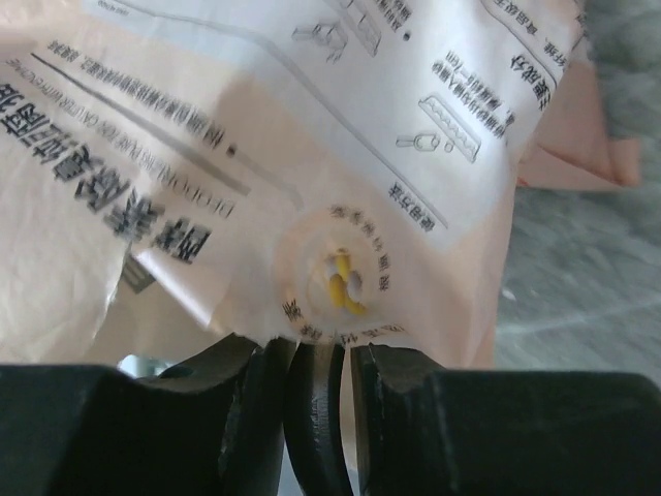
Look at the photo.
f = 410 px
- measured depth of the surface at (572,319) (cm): 23.3
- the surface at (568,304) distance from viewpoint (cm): 23.2
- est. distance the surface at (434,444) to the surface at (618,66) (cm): 20.3
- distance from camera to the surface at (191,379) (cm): 6.8
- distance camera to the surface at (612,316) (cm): 21.8
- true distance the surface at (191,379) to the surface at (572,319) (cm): 23.2
